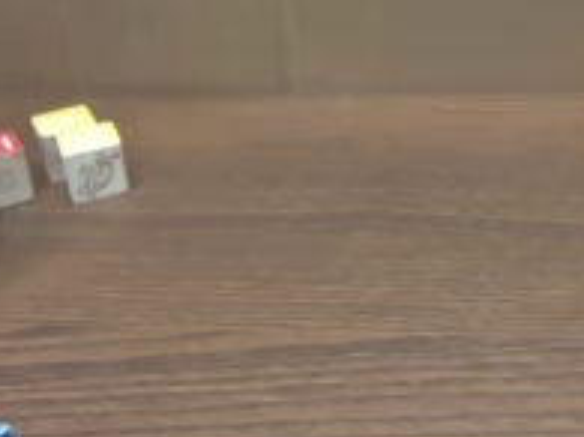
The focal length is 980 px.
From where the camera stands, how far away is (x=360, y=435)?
368mm

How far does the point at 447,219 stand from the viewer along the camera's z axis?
488mm

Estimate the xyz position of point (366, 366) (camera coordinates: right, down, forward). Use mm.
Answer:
(32, 59, 401)

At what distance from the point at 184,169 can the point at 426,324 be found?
207 mm

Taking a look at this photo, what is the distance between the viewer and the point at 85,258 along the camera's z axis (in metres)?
0.50

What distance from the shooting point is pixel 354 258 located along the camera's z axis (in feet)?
1.54

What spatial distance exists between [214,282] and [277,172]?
0.351ft

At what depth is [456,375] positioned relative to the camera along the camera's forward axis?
0.39 metres

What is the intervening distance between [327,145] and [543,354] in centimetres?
22.8

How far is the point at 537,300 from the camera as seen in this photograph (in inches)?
16.58

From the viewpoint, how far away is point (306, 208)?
518 millimetres

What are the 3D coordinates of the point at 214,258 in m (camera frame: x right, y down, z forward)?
(-0.034, 0.019, 0.487)

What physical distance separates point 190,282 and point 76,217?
98 millimetres

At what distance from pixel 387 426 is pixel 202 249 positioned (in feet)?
0.52

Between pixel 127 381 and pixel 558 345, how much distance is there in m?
0.17

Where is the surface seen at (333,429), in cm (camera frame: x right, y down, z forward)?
(1.7, 7.8, 37.4)

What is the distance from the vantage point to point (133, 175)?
573 mm

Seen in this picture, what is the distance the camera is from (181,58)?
26.05 inches
